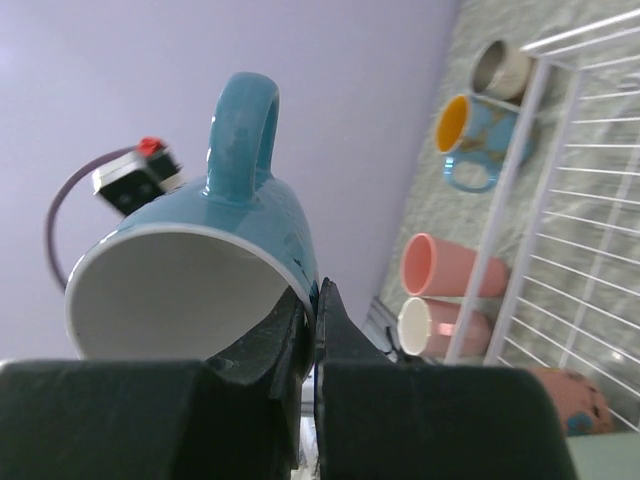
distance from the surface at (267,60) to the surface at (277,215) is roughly 73.9 centimetres
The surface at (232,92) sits 11.7 centimetres from the camera.
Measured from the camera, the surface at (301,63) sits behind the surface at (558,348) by 33.9 centimetres.
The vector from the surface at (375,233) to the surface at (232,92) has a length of 80.9 centimetres.
